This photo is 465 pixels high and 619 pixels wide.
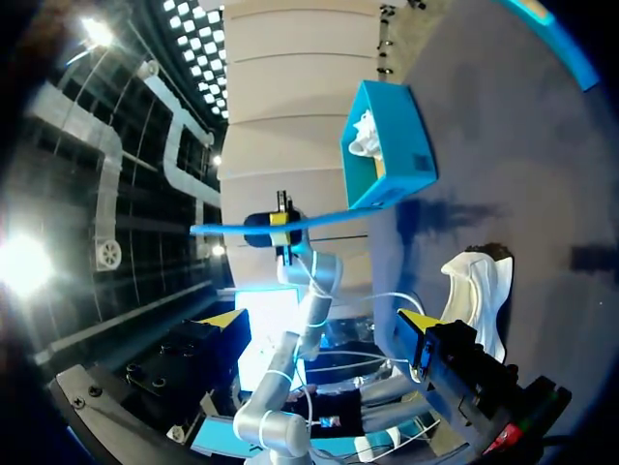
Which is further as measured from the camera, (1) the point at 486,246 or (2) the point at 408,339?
(1) the point at 486,246

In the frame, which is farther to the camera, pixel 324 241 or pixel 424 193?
pixel 324 241

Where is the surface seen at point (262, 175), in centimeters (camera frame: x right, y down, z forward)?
(-57.7, -59.0, 180.6)

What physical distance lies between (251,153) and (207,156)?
4.371m

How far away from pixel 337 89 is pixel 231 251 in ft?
6.874

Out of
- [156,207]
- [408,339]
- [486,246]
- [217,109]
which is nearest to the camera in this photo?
[408,339]

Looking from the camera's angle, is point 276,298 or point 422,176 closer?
point 422,176

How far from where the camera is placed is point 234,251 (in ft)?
6.357

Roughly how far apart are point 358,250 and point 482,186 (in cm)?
179.0

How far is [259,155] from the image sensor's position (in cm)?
181.2

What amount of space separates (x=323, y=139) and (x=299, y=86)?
0.708 m

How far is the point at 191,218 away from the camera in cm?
464.0

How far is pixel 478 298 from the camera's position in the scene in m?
0.224

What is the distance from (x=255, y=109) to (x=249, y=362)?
263.9cm

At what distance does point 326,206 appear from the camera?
193.6cm

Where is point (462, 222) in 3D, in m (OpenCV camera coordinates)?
(0.286, -0.033, 0.348)

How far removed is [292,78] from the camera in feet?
5.534

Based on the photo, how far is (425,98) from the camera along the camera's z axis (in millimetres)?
378

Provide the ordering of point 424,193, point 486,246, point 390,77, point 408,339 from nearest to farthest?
point 408,339, point 486,246, point 424,193, point 390,77

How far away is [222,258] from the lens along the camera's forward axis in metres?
5.522

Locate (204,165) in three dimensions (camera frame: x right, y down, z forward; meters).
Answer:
(-3.434, -2.107, 4.885)

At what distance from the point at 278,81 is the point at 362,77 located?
95.7 cm

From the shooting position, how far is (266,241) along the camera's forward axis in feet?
1.231
